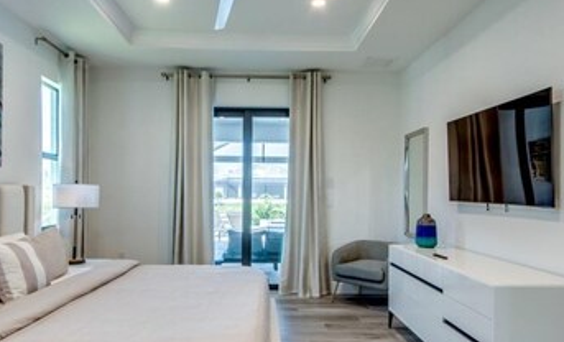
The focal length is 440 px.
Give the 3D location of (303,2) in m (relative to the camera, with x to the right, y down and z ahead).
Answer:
(0.18, -1.43, 3.68)

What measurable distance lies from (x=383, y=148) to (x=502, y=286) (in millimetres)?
3222

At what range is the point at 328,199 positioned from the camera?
532 centimetres

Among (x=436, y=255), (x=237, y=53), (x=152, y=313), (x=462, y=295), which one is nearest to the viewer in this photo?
(x=152, y=313)

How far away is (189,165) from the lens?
16.8 feet

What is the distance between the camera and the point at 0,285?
240 cm

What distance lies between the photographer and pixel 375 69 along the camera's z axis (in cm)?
530

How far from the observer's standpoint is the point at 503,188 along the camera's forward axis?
115 inches

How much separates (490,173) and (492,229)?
1.51 ft

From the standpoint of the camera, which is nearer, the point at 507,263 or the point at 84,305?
the point at 84,305

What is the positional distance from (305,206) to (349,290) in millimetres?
1135

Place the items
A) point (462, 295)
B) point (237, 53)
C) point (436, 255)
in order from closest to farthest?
point (462, 295)
point (436, 255)
point (237, 53)

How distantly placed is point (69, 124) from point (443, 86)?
3.74 meters

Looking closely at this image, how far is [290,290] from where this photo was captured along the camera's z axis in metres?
5.17

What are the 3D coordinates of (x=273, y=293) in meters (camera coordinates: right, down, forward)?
(-0.10, 1.44, 5.18)

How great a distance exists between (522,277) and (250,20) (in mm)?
3032

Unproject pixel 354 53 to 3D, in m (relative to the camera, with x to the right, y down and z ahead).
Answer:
(0.77, -1.25, 4.63)

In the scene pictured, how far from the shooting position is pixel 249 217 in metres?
5.39

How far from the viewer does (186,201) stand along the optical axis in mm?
5069

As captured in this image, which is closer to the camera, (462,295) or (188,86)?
(462,295)

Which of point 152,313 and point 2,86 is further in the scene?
point 2,86

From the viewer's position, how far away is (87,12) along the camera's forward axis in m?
3.48

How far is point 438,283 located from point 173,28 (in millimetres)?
3319
